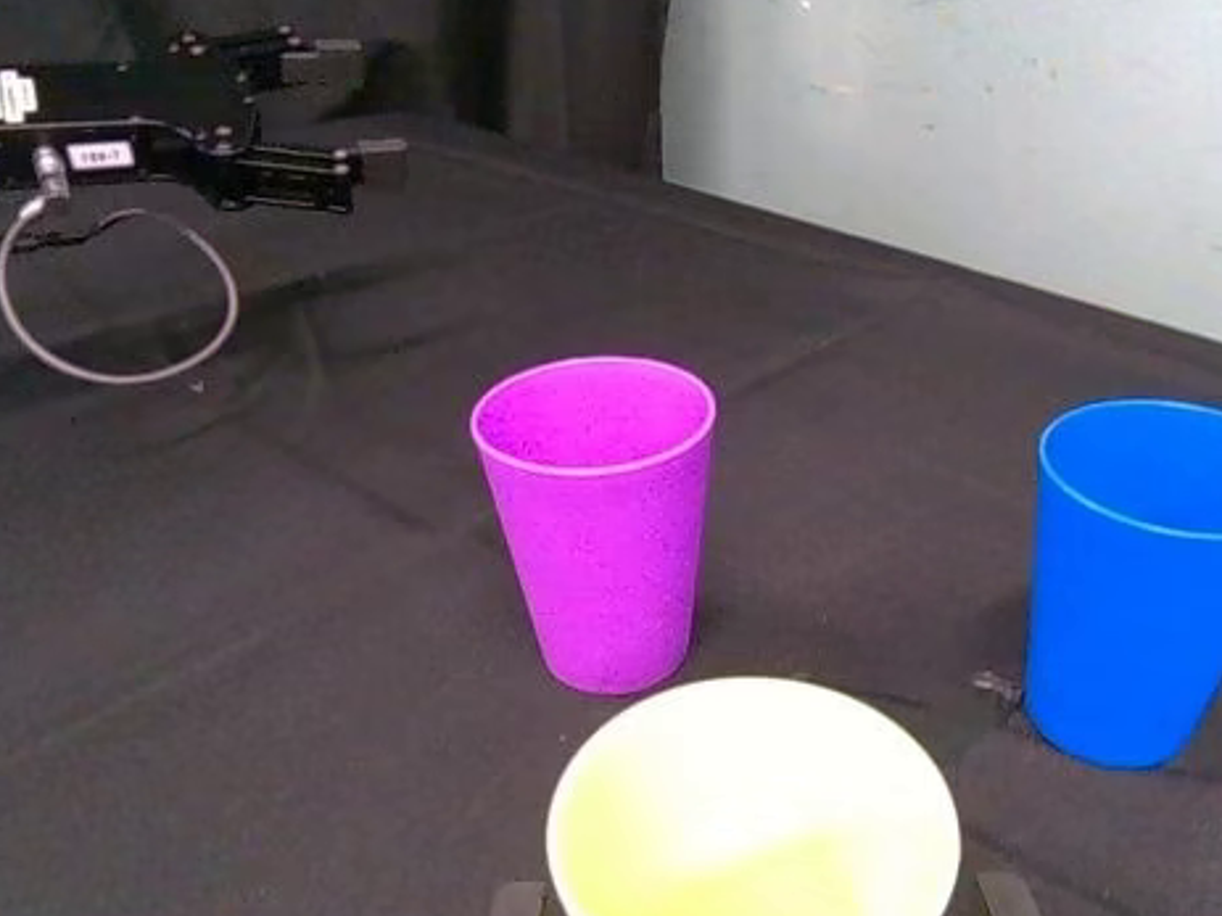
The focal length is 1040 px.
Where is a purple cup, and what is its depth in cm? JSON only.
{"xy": [597, 516], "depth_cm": 25.4}
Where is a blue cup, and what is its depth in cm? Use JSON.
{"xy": [1159, 576], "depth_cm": 22.8}
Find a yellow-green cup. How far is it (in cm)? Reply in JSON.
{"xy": [758, 893], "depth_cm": 20.0}
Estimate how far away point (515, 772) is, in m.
0.281
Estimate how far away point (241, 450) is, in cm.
42.6
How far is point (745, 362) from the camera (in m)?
0.479
